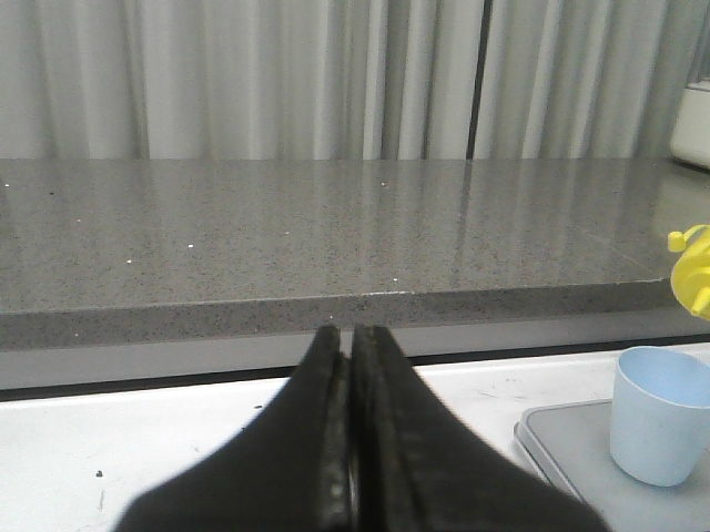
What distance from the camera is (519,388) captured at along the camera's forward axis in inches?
22.85

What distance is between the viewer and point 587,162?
4.002 ft

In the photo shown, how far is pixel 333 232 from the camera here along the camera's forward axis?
28.91 inches

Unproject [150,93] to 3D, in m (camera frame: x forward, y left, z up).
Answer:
(1.029, 0.386, 0.278)

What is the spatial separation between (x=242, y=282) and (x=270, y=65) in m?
0.61

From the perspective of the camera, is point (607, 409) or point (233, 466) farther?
point (607, 409)

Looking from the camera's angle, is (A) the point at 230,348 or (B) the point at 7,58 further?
(B) the point at 7,58

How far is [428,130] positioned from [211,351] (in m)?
0.78

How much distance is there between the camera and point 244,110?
107.6 centimetres

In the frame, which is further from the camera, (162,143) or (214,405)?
(162,143)

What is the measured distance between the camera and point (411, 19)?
42.60 inches

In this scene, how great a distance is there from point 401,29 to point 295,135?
301mm

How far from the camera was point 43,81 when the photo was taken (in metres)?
1.01

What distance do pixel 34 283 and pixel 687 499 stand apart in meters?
0.62

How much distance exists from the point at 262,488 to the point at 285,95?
109.7 centimetres

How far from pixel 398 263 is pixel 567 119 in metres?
0.79

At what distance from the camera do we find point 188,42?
1.01 m

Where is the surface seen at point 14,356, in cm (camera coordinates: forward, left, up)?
(52.5, 32.7, -11.0)

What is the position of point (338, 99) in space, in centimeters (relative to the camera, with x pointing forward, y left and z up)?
(111.1, 3.5, 29.0)

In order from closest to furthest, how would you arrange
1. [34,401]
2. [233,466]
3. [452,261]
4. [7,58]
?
[233,466]
[34,401]
[452,261]
[7,58]

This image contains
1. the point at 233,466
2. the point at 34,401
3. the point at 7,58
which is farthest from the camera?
the point at 7,58

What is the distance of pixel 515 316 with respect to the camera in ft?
2.00

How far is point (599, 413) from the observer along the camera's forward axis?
0.49 m
